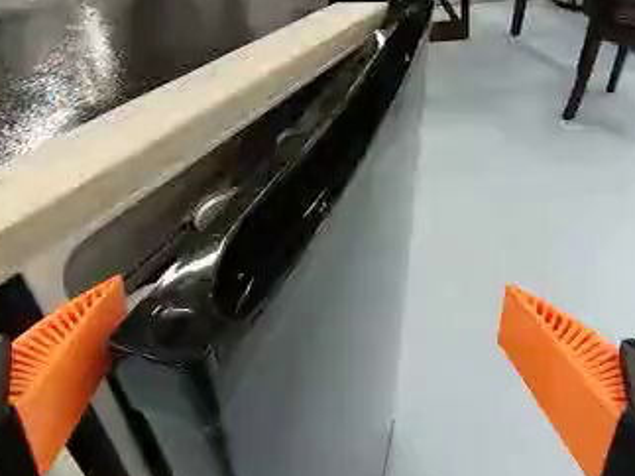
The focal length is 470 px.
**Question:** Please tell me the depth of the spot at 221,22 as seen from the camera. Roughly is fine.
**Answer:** 41 cm

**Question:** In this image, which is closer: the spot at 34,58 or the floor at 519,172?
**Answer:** the spot at 34,58

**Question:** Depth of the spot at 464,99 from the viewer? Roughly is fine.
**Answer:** 218 cm

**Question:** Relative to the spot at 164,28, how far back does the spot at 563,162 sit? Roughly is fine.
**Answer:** 132 cm

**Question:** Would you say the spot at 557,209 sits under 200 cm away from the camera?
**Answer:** yes

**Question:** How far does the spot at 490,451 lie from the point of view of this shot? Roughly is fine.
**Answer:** 91 cm

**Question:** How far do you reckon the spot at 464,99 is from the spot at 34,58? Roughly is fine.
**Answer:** 212 cm

